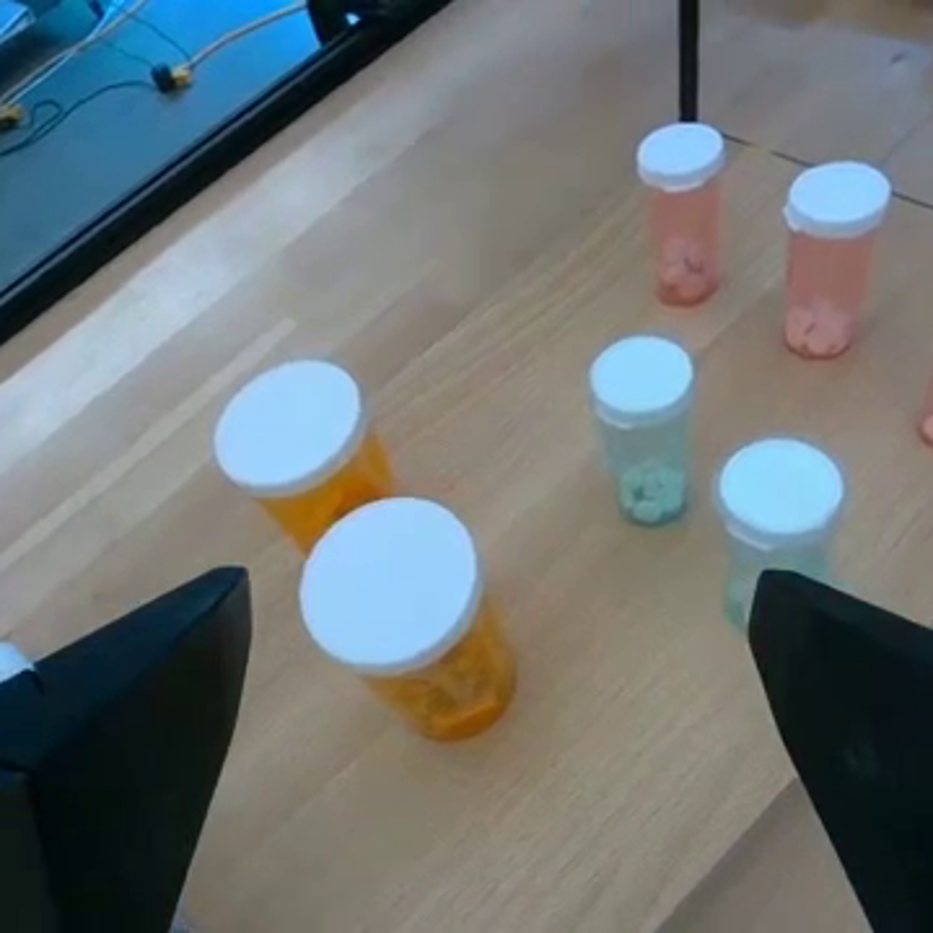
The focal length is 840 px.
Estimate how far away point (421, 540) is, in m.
0.204
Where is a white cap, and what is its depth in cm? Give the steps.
Position in the image: (395, 574)
Edges: (326, 653), (458, 521)
Size in pixels = sqrt((458 - 326)**2 + (653 - 521)**2) = 187 px
Real size ~ 4.4 cm
Depth = focal length * real size / size in pixels = 840 * 4.4 / 187 = 19.8 cm
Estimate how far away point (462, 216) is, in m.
0.450
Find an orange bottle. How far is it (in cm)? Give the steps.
Position in the image: (296, 444)
Edges: (244, 489), (362, 409)
Size in pixels = sqrt((362 - 244)**2 + (489 - 409)**2) = 143 px
Real size ~ 3.9 cm
Depth = focal length * real size / size in pixels = 840 * 3.9 / 143 = 22.9 cm
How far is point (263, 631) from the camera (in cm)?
28.0
